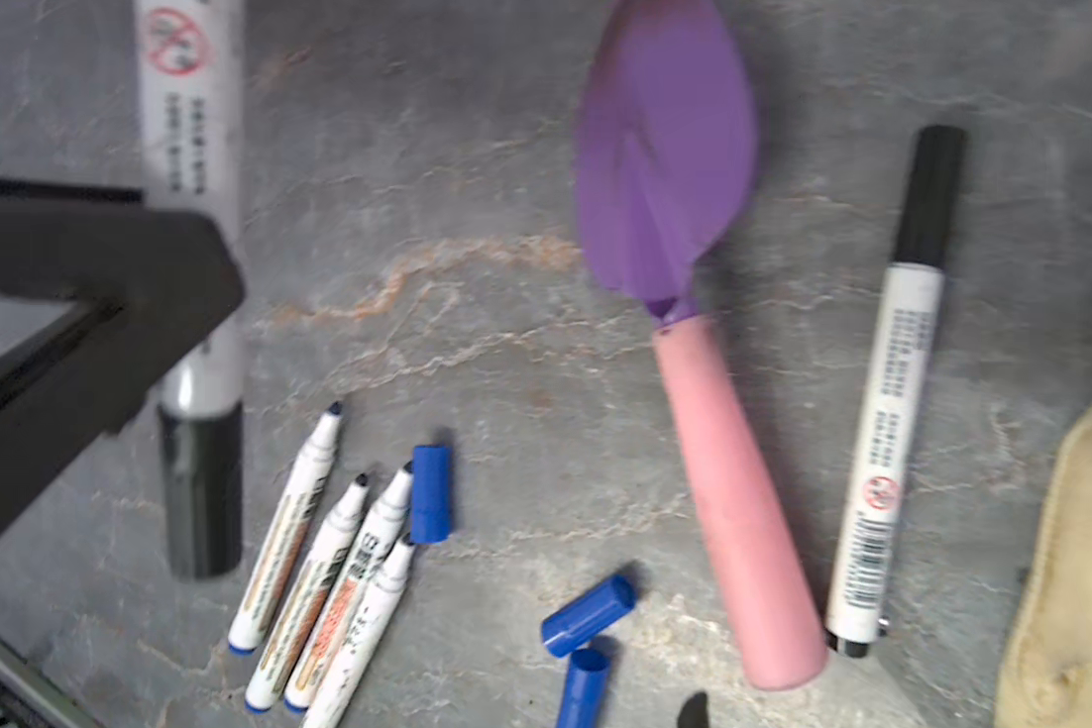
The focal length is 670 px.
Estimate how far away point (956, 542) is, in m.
0.186
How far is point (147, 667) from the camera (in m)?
0.354
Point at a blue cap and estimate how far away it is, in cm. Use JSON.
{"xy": [608, 599], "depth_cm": 21.9}
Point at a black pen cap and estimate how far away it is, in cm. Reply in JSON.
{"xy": [939, 141], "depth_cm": 17.3}
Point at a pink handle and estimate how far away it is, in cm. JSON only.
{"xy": [741, 517], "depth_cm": 18.4}
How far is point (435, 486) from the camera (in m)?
0.253
